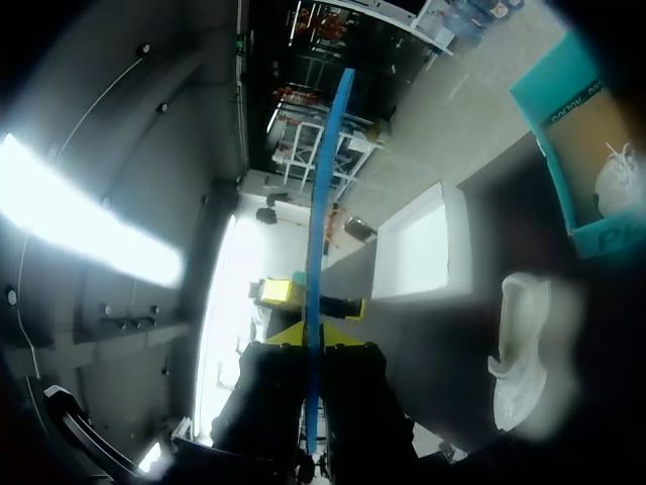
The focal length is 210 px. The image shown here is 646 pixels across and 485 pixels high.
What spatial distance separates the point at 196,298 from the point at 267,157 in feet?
12.868

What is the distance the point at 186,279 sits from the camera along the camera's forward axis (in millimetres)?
4240

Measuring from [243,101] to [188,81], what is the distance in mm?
1177

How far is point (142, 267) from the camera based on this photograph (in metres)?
2.534

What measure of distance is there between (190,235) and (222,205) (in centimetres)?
110.5

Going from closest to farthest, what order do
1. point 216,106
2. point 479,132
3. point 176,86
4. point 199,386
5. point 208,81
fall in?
point 479,132 → point 176,86 → point 208,81 → point 216,106 → point 199,386

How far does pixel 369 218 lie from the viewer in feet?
10.418

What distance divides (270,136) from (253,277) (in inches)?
140.48

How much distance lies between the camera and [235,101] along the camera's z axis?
9.647ft

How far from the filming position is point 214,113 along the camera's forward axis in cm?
296.5

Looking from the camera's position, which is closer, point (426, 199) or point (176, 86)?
point (426, 199)

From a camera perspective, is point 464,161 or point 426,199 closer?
point 426,199

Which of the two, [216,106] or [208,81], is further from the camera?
[216,106]

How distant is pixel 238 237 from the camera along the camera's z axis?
4723 mm

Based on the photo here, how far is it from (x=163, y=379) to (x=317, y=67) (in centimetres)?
805.4

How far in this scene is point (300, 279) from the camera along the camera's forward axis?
296.6cm

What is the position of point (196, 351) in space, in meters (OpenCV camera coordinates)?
(-2.756, 2.462, 3.890)

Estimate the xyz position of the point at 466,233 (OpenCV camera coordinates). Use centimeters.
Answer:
(38.7, -2.5, 44.9)

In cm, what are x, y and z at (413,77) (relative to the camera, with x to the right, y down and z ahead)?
(146.5, -251.1, 223.3)

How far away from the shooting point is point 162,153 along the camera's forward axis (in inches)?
92.68

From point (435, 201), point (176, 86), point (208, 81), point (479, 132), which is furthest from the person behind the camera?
point (208, 81)

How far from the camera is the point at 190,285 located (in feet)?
13.889

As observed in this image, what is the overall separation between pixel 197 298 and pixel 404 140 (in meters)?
5.002
